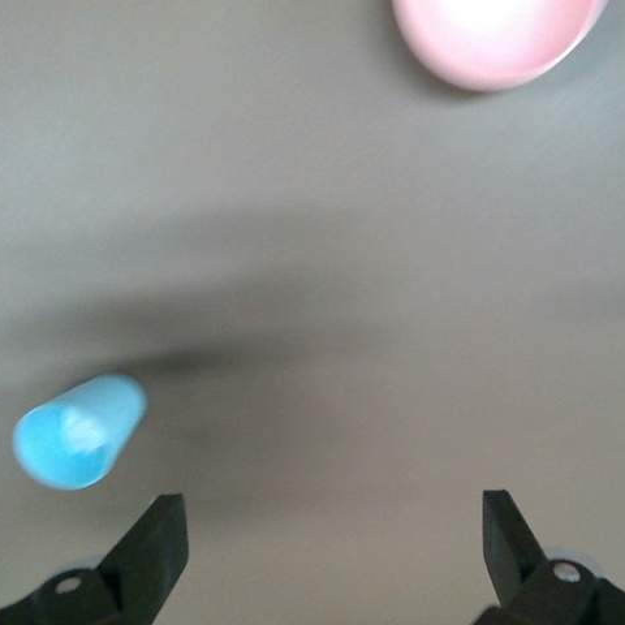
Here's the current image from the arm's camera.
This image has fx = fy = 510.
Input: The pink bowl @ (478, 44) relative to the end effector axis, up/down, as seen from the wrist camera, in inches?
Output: 9.1 in up
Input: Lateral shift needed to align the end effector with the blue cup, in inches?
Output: 7.9 in left
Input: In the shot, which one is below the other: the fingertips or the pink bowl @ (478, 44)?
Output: the fingertips
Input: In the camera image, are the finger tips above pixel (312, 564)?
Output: yes
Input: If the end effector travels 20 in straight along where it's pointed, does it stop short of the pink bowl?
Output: no
